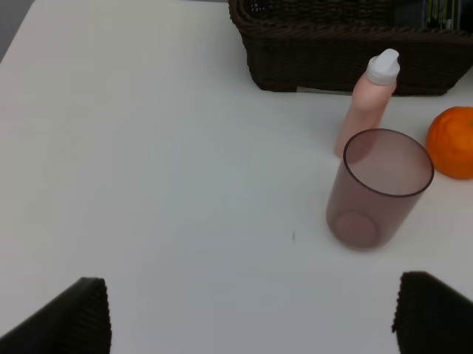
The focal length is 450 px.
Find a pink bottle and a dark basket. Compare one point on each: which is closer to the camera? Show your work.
Pink bottle: pixel (369, 103), depth: about 41.0 cm
Dark basket: pixel (347, 51), depth: about 46.4 cm
Comparison: 41.0 < 46.4
Answer: pink bottle
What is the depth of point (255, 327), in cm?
36.6
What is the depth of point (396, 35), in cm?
43.8
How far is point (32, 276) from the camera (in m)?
0.380
